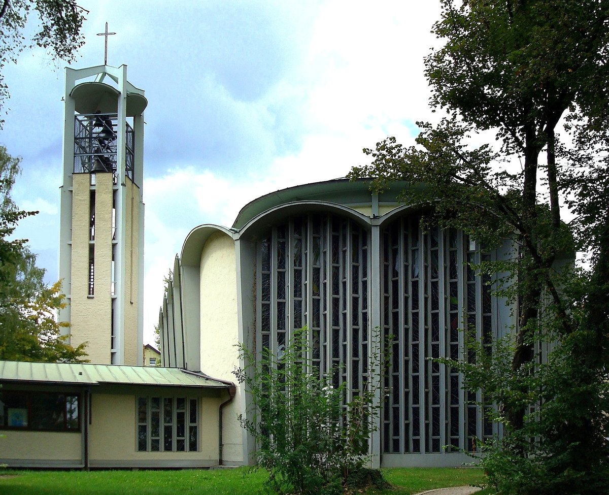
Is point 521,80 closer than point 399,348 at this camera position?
Yes

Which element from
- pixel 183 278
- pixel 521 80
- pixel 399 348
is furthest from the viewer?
pixel 183 278

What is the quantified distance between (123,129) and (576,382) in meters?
30.8

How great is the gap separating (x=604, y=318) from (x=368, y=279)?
9.72 m

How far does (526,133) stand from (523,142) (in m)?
0.23

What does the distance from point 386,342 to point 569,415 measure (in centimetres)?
945

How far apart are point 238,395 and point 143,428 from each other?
10.1 ft

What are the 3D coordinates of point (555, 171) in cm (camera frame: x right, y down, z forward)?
(531, -161, 1576)

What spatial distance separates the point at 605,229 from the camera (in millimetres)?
13539

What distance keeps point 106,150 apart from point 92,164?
3.65 feet

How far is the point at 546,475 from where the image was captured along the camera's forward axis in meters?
12.4

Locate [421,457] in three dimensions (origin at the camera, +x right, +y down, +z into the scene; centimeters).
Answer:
(340, 607, 2158)

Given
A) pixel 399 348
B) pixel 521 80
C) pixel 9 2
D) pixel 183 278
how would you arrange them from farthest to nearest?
pixel 183 278 > pixel 399 348 > pixel 521 80 > pixel 9 2

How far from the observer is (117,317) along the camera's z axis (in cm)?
3847

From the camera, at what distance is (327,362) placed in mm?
22484

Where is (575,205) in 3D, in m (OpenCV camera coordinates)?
(5.52, -0.85, 15.19)

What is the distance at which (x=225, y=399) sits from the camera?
78.2ft

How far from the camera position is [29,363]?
72.2ft

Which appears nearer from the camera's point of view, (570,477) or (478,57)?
(570,477)

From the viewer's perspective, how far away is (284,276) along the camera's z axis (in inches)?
934

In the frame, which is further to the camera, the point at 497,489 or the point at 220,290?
the point at 220,290

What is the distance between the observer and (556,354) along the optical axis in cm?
1339

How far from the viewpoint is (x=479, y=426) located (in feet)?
71.2
